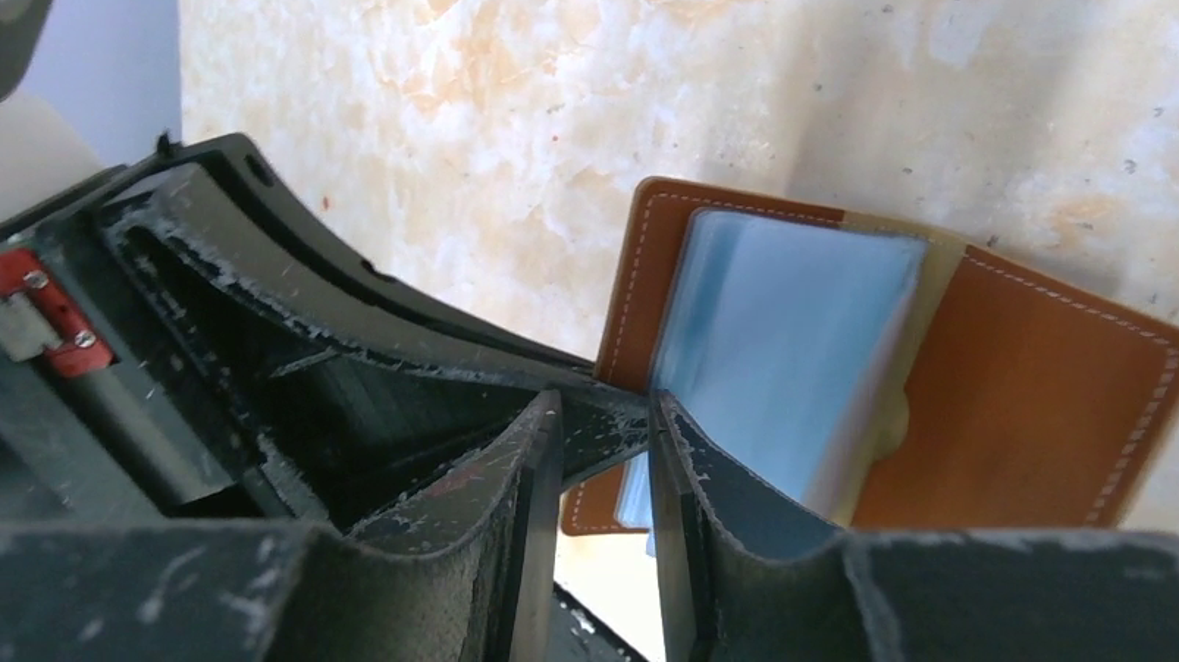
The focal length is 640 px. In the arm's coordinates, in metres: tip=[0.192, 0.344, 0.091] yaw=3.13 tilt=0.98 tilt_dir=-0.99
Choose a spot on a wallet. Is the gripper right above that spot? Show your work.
Wallet: pixel (1035, 386)
Going straight down, the gripper lands at: (761, 357)
Gap right in the picture ~ 0.077 m
Gap up in the picture ~ 0.004 m
Picture right, in the arm's axes = (cos(yaw), sin(yaw)) = (cos(3.13), sin(3.13)) = (-1.000, 0.012)
Picture up, in the arm's axes = (-sin(yaw), cos(yaw)) = (-0.012, -1.000)
Move = gap right * picture right + gap up * picture up = 0.077 * (-1.000, 0.012) + 0.004 * (-0.012, -1.000) = (-0.077, -0.003) m
New position = tip + move = (0.192, 0.344) + (-0.077, -0.003) = (0.115, 0.341) m
Distance to move = sqrt((-0.077)**2 + (-0.003)**2) = 0.077 m
Lined up (within 0.02 m)? 0.077 >= 0.02, so no
